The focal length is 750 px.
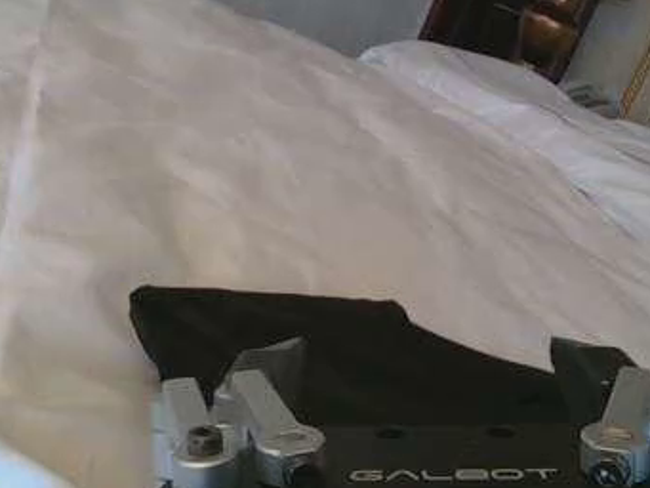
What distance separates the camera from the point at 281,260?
0.491 m

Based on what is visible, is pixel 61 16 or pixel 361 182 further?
pixel 61 16

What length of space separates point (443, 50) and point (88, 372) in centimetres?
147.0

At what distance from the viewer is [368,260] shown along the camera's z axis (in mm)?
549

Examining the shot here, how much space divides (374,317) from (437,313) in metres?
0.078

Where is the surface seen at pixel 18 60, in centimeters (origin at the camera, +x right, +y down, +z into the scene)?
(-24.9, -15.1, 62.4)

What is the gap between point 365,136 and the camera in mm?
869

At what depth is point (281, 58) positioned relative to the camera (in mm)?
1112

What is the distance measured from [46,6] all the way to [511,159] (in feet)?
2.129

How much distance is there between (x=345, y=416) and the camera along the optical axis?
0.371 meters

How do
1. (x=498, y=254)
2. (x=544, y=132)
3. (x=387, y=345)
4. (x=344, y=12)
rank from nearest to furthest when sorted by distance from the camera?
(x=387, y=345) → (x=498, y=254) → (x=544, y=132) → (x=344, y=12)

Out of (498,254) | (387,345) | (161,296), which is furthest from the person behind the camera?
(498,254)

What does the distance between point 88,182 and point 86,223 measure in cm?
5.4

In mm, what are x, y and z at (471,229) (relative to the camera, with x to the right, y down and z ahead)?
(140, -14, 708)

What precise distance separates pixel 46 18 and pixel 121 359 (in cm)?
55.2

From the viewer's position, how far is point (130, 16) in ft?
3.147

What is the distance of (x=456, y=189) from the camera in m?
0.797

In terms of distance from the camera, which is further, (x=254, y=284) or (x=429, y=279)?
(x=429, y=279)

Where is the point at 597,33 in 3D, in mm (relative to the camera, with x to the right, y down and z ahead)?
(984, -760, 2594)

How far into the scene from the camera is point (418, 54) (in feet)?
5.178

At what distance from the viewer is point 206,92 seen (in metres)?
0.778

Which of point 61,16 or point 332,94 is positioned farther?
point 332,94

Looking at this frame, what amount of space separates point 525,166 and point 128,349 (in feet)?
2.717
